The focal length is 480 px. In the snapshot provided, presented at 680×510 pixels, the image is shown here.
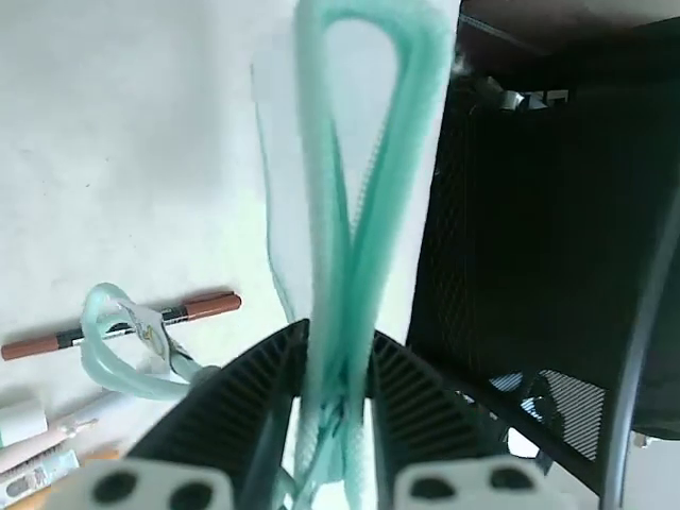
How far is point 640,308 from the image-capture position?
45.0cm

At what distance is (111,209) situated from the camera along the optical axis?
0.28 m

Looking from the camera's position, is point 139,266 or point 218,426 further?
point 139,266

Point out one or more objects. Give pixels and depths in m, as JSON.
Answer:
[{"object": "black chair", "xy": [530, 213], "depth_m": 0.597}]

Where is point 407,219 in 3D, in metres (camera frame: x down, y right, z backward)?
(-0.034, 0.053, -0.444)

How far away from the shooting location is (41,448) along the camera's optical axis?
0.27 meters

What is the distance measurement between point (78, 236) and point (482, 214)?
516 millimetres

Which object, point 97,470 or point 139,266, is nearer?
point 97,470

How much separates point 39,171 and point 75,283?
0.06 metres

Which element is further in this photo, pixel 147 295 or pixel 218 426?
pixel 147 295

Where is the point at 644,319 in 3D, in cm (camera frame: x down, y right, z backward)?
(5.9, 27.3, -44.6)

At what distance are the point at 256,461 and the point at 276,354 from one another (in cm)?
3.2

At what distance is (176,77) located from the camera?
0.29 meters

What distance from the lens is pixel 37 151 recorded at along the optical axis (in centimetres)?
24.7

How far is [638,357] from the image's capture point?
0.45 metres

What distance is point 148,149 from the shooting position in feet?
0.93

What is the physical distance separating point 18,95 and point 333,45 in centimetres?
20.9

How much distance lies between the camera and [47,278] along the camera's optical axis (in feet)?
0.86
